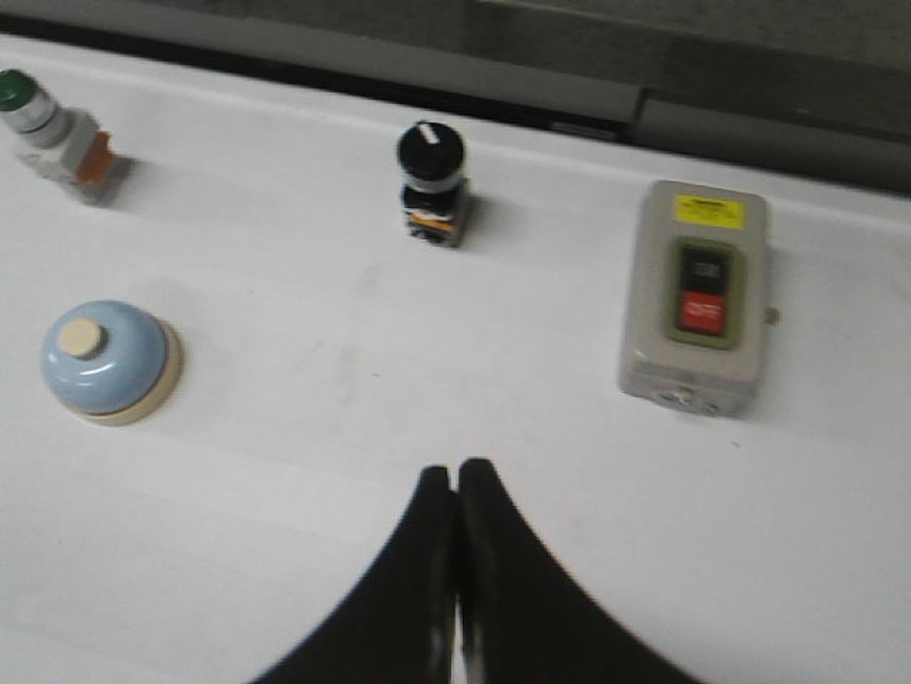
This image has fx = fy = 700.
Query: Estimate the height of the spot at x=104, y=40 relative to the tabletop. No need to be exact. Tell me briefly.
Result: Its height is 0 cm.
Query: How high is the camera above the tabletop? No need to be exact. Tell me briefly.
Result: It's 34 cm up.
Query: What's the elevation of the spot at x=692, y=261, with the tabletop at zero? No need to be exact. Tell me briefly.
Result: Its height is 5 cm.
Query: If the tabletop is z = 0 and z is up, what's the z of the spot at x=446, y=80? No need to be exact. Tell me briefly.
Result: Its height is 2 cm.
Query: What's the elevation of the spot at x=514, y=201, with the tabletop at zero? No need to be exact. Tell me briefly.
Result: It's 0 cm up.
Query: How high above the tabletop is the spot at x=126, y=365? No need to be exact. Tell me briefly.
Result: Its height is 3 cm.
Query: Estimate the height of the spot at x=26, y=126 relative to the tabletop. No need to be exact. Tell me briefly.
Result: Its height is 6 cm.
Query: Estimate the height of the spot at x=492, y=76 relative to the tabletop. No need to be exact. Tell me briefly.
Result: Its height is 3 cm.
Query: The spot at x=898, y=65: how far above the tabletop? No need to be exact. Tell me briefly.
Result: It's 10 cm up.
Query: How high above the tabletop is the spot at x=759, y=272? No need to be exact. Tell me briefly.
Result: Its height is 5 cm.
